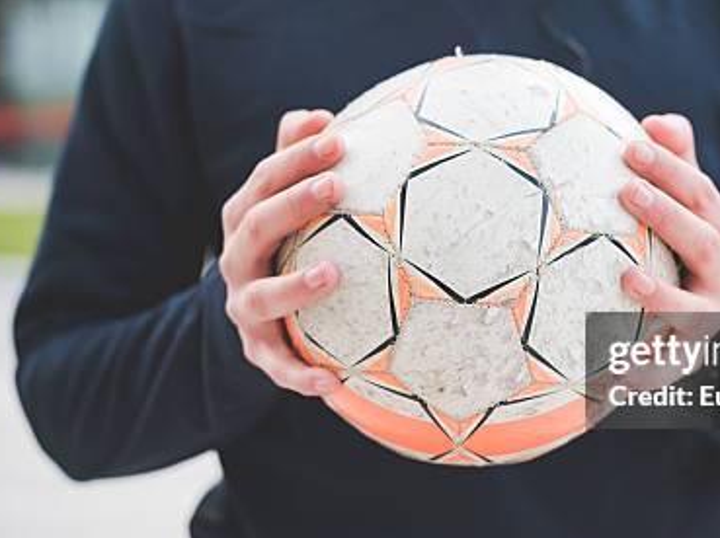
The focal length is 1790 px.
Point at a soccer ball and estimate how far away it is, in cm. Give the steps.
Pixel: (471, 258)
Opposite edges: (420, 457), (521, 59)
Size in pixels = √((521 − 420)² + (457 − 59)²) = 411 px
Physical size ≈ 22.0 cm
Depth = focal length × physical size / size in pixels = 1790 × 22.0 / 411 = 95.8 cm
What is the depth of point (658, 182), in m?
0.961
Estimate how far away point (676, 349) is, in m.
0.990
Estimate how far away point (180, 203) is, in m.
1.152
